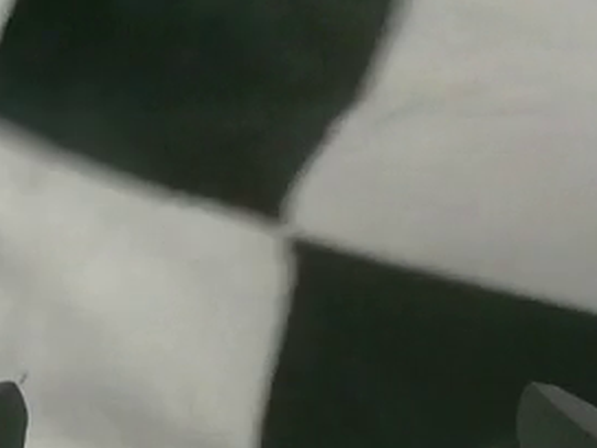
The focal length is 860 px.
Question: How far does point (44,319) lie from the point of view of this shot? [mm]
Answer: roughly 346 millimeters

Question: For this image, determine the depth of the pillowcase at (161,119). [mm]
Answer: roughly 386 millimeters

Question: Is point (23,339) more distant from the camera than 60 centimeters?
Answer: no

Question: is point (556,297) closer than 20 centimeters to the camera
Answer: no

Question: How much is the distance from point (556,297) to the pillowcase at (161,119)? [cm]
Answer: roughly 19.0 centimeters

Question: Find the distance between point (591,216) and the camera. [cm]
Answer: roughly 35.7 centimeters

